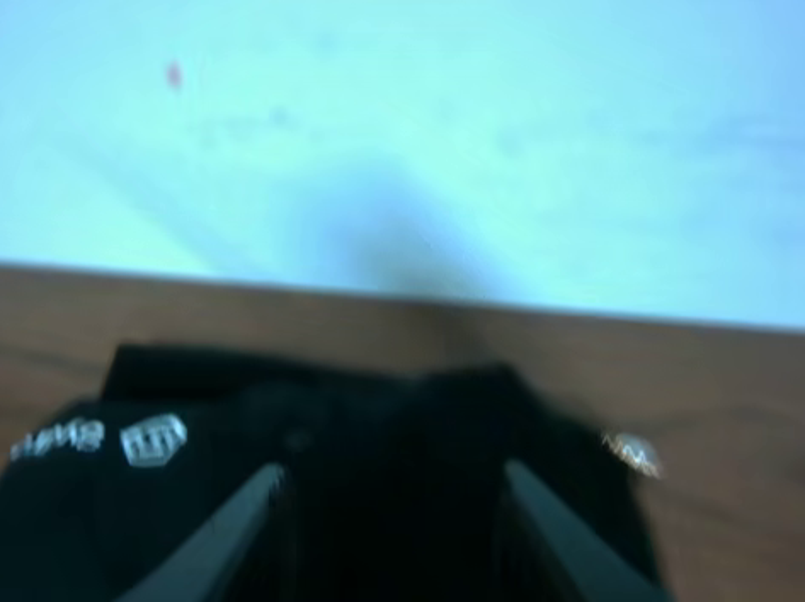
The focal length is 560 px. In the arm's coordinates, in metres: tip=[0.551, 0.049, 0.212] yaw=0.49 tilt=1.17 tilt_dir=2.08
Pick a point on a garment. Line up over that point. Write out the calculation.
Garment: at (390, 446)
Going straight down, the gripper lands: below the image
Offset right in the image ≈ 0.001 m
Offset up in the image ≈ 0.076 m
Image right, in the arm's axes = (cos(yaw), sin(yaw)) = (cos(0.49), sin(0.49)) = (0.882, 0.471)
Image up, in the arm's axes = (-sin(yaw), cos(yaw)) = (-0.471, 0.882)
Move = offset right * image right + offset up * image up = 0.001 * (0.882, 0.471) + 0.076 * (-0.471, 0.882) = (-0.035, 0.068) m
Goal = tip + move = (0.551, 0.049) + (-0.035, 0.068) = (0.516, 0.117) m
Distance to move = sqrt((-0.035)^2 + 0.068^2) = 0.076 m
Lined up to begin with (within 0.02 m)? 0.076 >= 0.02, so no
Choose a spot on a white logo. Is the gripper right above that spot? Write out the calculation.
White logo: at (152, 439)
Going straight down, the gripper lands: below the image
Offset right in the image ≈ -0.099 m
Offset up in the image ≈ 0.067 m
Image right, in the arm's axes = (cos(yaw), sin(yaw)) = (cos(0.49), sin(0.49)) = (0.882, 0.471)
Image up, in the arm's axes = (-sin(yaw), cos(yaw)) = (-0.471, 0.882)
Move = offset right * image right + offset up * image up = -0.099 * (0.882, 0.471) + 0.067 * (-0.471, 0.882) = (-0.119, 0.012) m
Goal = tip + move = (0.551, 0.049) + (-0.119, 0.012) = (0.432, 0.061) m
Distance to move = sqrt((-0.119)^2 + 0.012^2) = 0.120 m
Lined up (within 0.02 m)? 0.120 >= 0.02, so no
